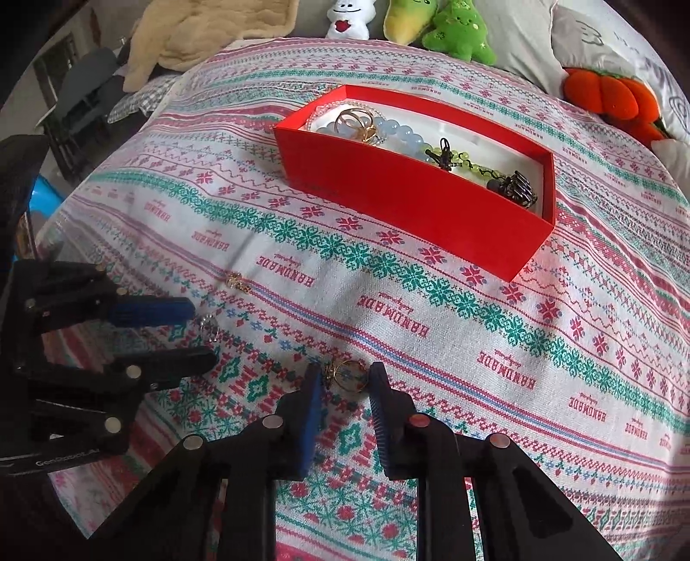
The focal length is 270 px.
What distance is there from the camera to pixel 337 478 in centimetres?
9.5

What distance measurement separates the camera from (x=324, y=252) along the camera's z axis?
158 mm

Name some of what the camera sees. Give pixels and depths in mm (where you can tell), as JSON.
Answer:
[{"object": "orange plush", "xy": [612, 95]}, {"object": "gold ring", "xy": [347, 373]}, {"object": "beige blanket", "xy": [202, 34]}, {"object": "red box", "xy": [413, 202], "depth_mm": 141}, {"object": "small silver ring", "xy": [209, 325]}]

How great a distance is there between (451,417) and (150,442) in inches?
6.27

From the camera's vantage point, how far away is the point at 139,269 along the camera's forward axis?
0.160 m

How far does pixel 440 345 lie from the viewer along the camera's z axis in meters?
0.130

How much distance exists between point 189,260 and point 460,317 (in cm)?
18.0

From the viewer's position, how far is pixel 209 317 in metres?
0.144

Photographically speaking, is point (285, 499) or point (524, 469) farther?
point (285, 499)

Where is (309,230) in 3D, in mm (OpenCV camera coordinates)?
(-24, -47, 166)

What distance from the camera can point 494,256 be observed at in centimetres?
13.7

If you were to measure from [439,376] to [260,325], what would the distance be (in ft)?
0.324

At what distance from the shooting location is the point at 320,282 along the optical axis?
5.95 inches

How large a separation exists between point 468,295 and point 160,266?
0.209 m

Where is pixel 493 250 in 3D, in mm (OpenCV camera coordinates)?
(84, -30, 134)

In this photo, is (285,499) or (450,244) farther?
(450,244)

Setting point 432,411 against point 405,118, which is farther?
point 405,118

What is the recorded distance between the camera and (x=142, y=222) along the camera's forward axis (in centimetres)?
17.4
